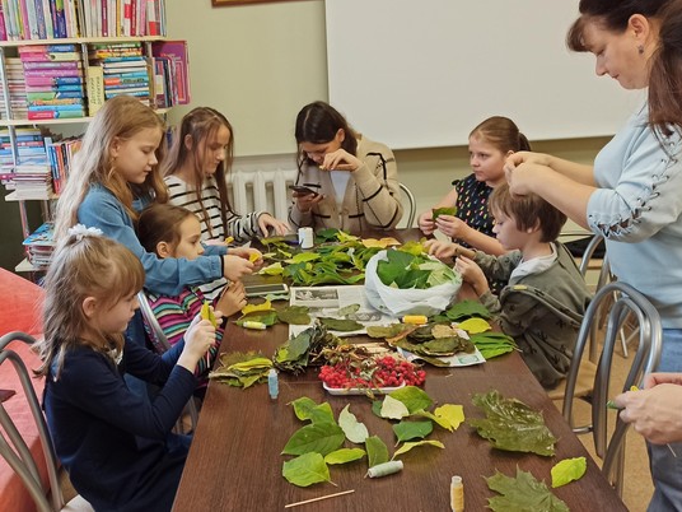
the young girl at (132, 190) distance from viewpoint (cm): 300
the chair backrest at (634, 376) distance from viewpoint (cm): 231
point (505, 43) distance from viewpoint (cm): 425
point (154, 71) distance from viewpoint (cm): 400
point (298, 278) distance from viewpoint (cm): 278
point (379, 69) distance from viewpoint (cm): 426
